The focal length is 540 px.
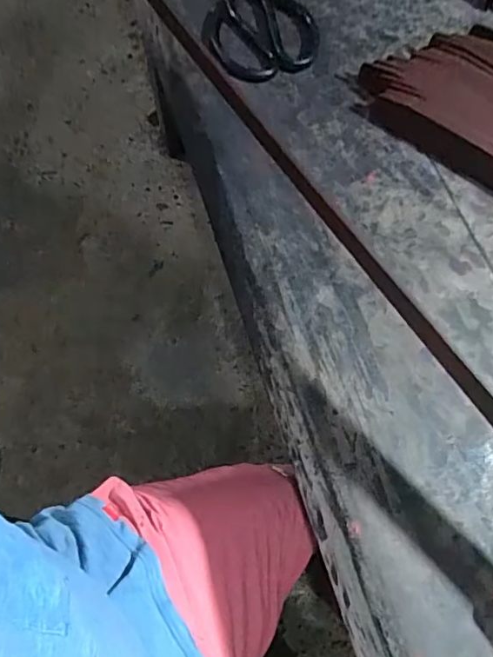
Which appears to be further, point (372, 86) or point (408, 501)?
point (372, 86)

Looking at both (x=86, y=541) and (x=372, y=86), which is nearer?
(x=86, y=541)

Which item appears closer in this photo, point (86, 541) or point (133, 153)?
point (86, 541)

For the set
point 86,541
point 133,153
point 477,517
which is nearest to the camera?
point 477,517

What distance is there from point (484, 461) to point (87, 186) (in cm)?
132.4

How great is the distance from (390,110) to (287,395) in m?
0.288

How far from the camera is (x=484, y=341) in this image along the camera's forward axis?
17.39 inches

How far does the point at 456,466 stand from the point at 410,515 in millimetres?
55

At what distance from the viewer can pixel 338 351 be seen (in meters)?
0.442

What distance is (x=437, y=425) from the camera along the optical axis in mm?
412

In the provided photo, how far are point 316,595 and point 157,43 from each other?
938 millimetres

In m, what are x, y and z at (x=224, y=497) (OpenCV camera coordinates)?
(-0.020, 0.179, 0.528)

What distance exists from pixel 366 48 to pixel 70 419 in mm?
933

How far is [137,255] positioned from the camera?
140.1 cm

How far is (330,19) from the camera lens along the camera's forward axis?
0.609 m

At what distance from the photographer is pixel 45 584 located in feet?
0.969

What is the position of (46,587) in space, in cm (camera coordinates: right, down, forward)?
(-11.4, 15.2, 29.4)

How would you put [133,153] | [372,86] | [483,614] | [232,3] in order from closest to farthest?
[483,614] < [372,86] < [232,3] < [133,153]

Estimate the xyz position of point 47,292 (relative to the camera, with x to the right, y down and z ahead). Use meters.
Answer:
(-0.474, -0.064, 1.368)

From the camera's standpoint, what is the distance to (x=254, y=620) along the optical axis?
469 mm

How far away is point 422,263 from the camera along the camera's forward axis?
18.83 inches

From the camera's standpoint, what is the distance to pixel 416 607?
1.125 ft

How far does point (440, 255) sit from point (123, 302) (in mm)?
974
